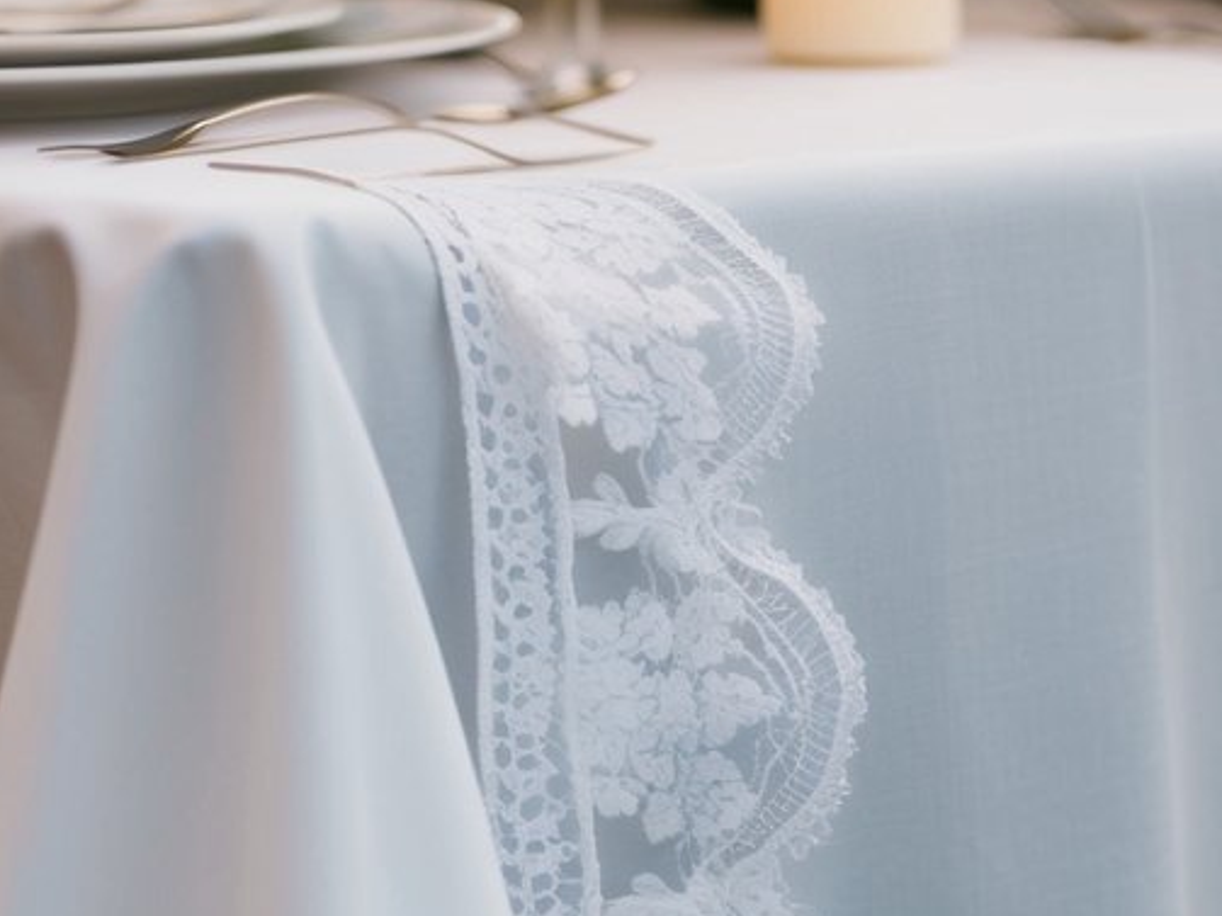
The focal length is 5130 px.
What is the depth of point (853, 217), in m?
1.481
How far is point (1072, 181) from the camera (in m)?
1.521
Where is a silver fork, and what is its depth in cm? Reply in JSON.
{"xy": [329, 134], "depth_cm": 154.8}
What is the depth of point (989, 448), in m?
1.517
